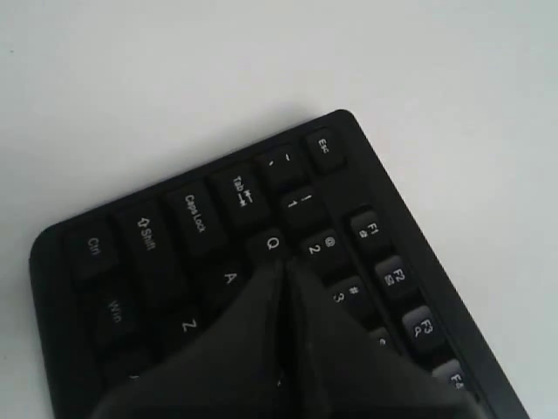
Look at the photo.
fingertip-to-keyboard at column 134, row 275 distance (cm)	6.3
